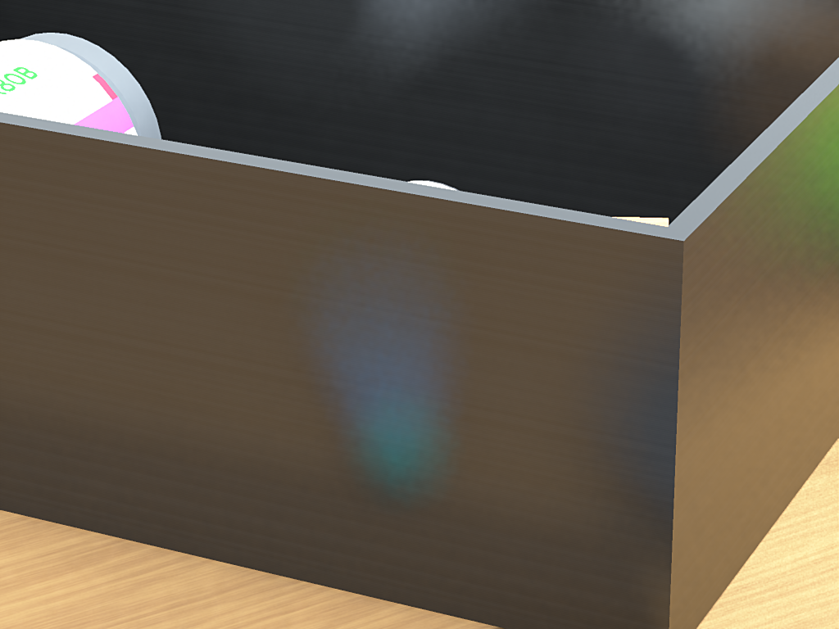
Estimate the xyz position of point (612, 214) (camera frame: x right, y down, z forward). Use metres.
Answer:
(0.067, -0.035, 1.000)

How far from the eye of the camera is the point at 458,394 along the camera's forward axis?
0.747 metres

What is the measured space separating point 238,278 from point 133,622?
97 mm

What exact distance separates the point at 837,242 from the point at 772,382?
0.059m

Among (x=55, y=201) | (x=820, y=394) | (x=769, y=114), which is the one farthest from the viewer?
(x=769, y=114)

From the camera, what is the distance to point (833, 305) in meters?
0.839

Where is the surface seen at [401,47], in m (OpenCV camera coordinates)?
(-0.006, -0.093, 1.011)

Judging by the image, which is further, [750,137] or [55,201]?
[750,137]

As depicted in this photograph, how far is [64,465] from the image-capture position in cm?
81.4

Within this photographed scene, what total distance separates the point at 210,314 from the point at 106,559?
82mm

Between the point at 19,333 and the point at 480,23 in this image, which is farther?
the point at 480,23

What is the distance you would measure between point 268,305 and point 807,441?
175 mm

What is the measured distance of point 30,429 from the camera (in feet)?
2.671

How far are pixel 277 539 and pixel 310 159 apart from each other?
11.02 inches

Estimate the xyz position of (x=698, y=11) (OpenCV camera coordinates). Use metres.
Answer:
(0.092, -0.100, 0.957)

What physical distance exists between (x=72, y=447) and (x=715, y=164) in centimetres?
27.2

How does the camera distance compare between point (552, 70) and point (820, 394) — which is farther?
point (552, 70)

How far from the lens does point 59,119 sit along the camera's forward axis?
923 mm

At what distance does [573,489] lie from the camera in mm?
743

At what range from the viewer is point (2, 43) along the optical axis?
0.956 meters

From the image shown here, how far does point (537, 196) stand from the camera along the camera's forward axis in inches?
39.78

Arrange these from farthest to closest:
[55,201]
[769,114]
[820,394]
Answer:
[769,114] → [820,394] → [55,201]

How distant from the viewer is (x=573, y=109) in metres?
0.991
